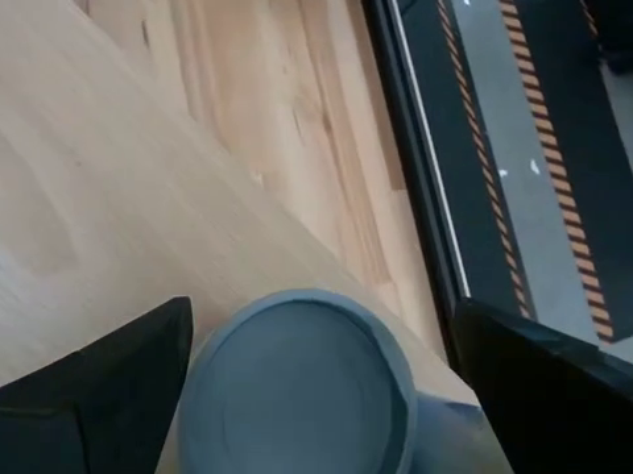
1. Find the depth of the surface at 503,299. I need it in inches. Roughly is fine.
59
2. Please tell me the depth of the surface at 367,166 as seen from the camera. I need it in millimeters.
375
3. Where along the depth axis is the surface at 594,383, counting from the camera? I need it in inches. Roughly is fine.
3
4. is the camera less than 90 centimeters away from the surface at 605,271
no
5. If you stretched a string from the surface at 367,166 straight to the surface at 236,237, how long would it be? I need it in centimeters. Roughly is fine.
23
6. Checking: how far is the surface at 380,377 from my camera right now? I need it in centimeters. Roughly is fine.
12
